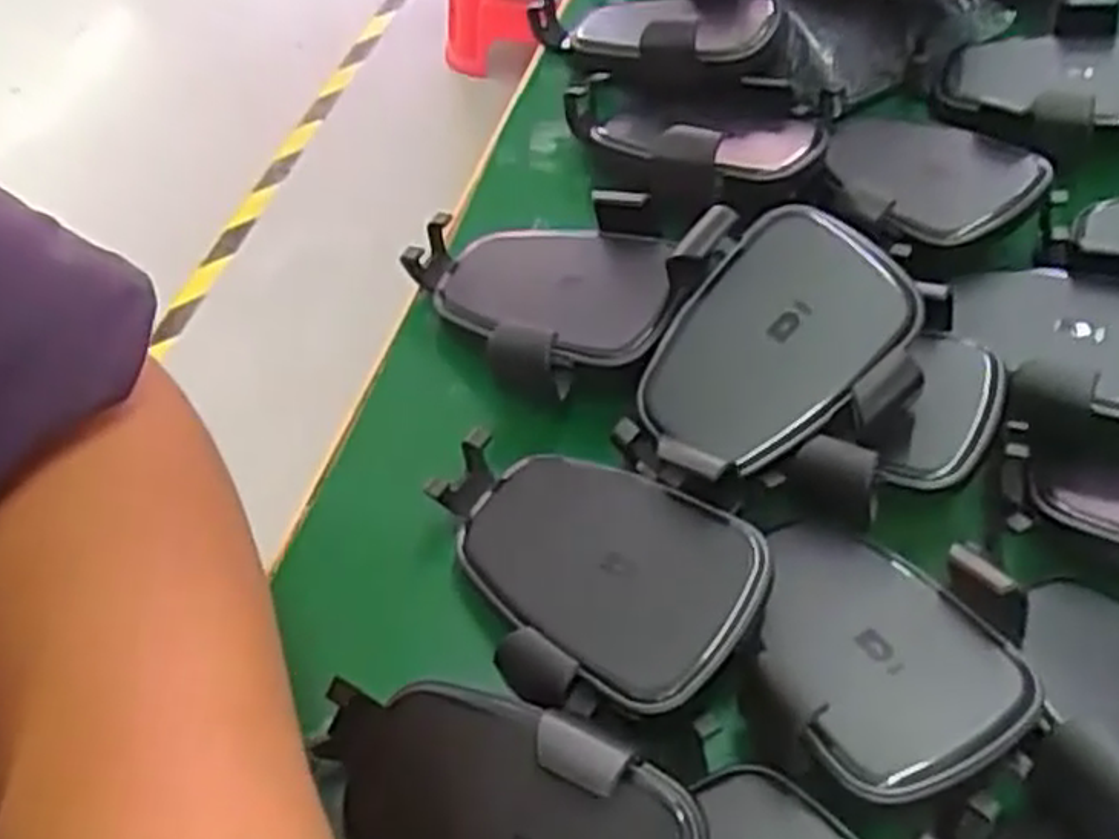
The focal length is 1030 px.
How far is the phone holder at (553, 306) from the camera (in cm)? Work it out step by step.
Edges: (401, 265), (671, 285)
True size ~ 10.8 cm
Size in the image = sqrt((671 - 401)**2 + (285 - 265)**2) = 271 px
Depth = focal length * true size / size in the image = 1030 * 10.8 / 271 = 41.0 cm
